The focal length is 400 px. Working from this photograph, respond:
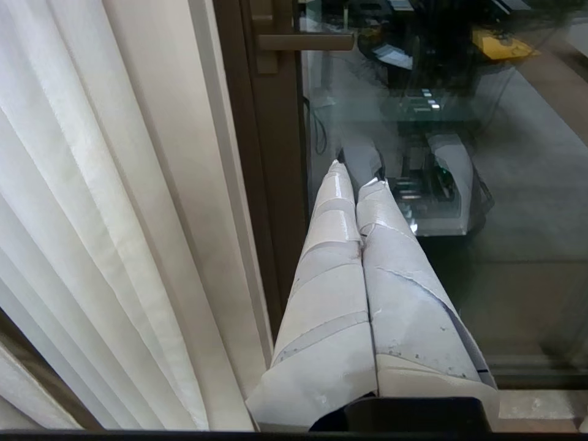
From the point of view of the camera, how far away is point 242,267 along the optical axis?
0.659 meters

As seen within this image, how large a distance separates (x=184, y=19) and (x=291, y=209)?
351 millimetres

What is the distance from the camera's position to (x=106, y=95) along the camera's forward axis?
437mm

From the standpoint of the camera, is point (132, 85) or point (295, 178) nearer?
point (132, 85)

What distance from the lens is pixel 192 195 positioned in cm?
55.4

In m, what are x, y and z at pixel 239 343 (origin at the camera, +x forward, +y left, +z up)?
(0.815, 0.110, -0.253)

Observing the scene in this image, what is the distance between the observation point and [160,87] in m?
0.450

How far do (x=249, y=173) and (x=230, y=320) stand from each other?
0.970 ft

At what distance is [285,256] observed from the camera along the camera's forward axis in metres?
0.764

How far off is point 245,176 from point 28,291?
1.052 feet

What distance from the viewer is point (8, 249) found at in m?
0.455

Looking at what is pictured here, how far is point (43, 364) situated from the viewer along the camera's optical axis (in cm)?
63.5

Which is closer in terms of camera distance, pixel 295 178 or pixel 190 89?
pixel 190 89

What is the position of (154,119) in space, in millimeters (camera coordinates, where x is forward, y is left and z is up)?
(475, 162, 117)

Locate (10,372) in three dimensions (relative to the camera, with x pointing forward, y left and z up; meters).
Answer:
(0.625, 0.432, -0.233)

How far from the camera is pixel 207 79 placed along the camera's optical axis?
1.512 feet

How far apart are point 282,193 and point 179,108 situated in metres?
0.242

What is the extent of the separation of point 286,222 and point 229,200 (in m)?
0.166

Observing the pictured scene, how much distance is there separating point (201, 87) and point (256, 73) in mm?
103

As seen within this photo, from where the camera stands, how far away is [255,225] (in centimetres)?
70.4
